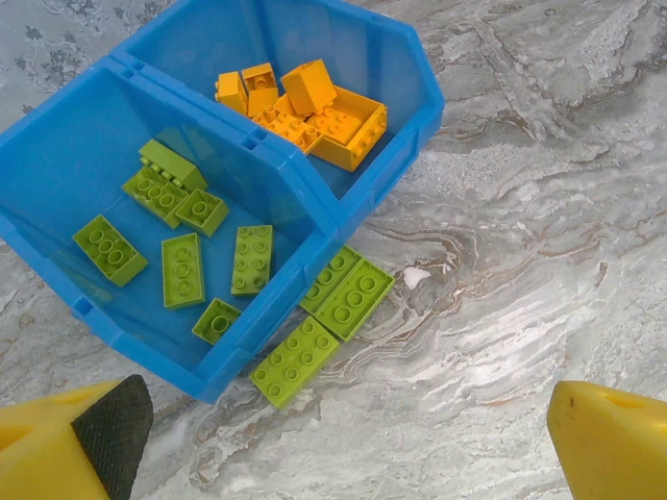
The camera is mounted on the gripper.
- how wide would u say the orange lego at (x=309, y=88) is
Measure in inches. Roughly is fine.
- Around 2 in across.
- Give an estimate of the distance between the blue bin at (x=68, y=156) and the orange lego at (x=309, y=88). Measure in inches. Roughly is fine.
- About 9 in.
